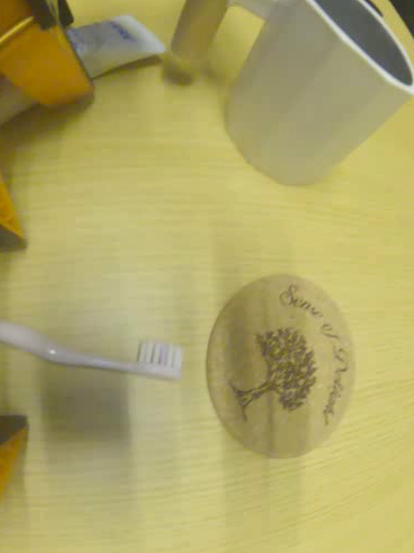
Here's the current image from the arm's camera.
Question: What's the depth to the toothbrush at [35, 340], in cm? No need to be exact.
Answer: Along the camera's viewing axis, the toothbrush at [35, 340] is 14cm out.

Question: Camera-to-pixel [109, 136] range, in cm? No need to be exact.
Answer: The estimated depth of pixel [109, 136] from the camera is 18cm.

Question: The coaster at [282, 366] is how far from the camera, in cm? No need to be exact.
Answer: Along the camera's viewing axis, the coaster at [282, 366] is 17cm out.

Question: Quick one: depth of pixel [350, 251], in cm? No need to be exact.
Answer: The camera sees pixel [350, 251] at a depth of 21cm.

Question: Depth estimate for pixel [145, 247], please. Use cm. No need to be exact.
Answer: From the viewpoint of this photo, pixel [145, 247] is 17cm away.

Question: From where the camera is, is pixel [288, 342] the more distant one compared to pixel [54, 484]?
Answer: Yes

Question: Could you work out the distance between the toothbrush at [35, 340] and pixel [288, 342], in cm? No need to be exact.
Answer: The estimated distance from pixel [288, 342] to the toothbrush at [35, 340] is 14cm.

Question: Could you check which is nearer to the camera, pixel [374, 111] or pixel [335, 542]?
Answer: In the comparison between pixel [374, 111] and pixel [335, 542], the closer to the camera is pixel [374, 111].

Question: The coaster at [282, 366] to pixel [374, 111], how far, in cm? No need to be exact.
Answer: The Euclidean distance from the coaster at [282, 366] to pixel [374, 111] measures 13cm.

